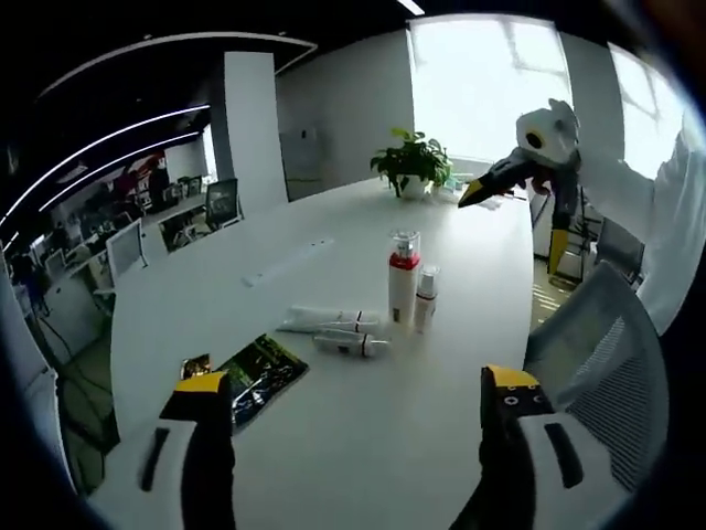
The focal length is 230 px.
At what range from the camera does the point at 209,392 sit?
0.073 m

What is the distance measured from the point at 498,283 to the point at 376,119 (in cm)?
271.8

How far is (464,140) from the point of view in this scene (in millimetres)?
2042

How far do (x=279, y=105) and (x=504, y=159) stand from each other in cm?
427.5

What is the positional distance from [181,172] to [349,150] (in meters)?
4.865

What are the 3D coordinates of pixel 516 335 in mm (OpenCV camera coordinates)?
(283, 124, 329)

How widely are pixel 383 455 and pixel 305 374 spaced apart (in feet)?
0.541

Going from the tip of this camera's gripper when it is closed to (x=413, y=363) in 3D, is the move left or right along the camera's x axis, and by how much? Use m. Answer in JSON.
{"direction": "right", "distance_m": 0.086}

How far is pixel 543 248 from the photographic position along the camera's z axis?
71.67 inches

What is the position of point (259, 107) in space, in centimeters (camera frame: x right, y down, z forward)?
(-125.7, -203.0, 231.3)

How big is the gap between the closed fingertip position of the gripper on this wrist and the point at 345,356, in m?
0.236

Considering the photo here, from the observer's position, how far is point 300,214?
101.0 centimetres

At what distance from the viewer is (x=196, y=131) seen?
14.464ft

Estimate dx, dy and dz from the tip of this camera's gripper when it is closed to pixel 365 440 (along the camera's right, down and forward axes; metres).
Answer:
(0.013, 0.158, 0.097)

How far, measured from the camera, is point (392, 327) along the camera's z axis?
38.9cm

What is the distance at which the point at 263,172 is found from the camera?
8.869 ft

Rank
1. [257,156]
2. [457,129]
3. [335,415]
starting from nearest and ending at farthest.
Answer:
1. [335,415]
2. [457,129]
3. [257,156]

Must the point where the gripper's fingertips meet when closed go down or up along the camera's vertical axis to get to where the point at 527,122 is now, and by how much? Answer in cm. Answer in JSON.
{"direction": "up", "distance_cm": 21.3}

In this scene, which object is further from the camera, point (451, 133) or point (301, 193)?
point (301, 193)

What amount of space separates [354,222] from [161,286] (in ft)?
2.397

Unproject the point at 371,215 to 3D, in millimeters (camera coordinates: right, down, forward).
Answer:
(56, -197, 918)

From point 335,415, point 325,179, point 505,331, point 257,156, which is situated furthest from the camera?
point 325,179

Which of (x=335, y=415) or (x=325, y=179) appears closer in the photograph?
(x=335, y=415)

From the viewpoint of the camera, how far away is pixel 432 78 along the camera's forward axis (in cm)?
187.5

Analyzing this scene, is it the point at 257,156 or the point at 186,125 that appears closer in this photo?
the point at 257,156

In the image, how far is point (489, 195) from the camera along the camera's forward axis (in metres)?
0.282

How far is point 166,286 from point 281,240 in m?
0.438
